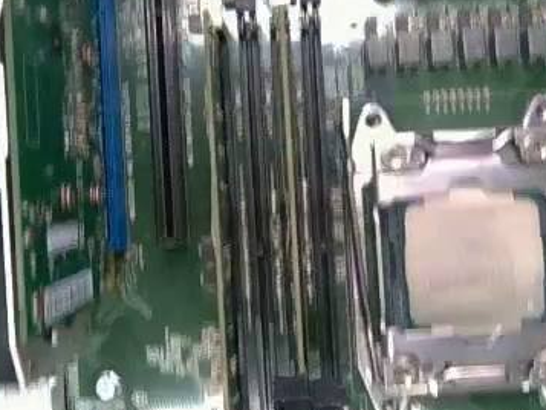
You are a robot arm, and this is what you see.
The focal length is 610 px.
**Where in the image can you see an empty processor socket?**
I can't find the empty processor socket in this picture.

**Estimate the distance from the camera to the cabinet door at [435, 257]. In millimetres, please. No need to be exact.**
I can't spot any cabinet door.

